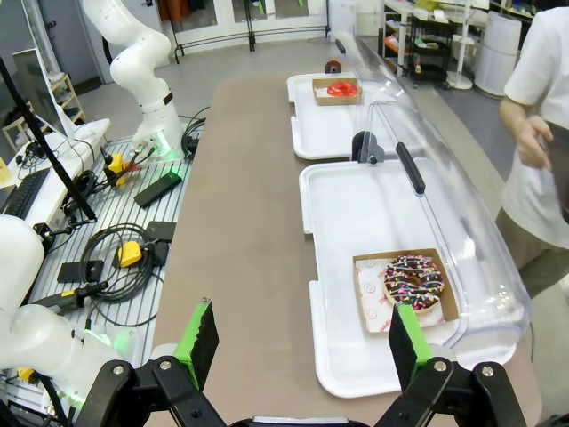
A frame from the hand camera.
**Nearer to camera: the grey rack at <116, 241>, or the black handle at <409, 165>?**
The black handle

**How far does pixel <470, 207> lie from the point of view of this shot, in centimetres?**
36.8 cm

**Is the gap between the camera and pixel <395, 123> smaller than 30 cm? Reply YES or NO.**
NO

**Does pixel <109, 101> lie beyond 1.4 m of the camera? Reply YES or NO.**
YES

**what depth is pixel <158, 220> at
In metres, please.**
0.847 m

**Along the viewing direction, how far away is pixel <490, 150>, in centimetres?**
215.2 cm

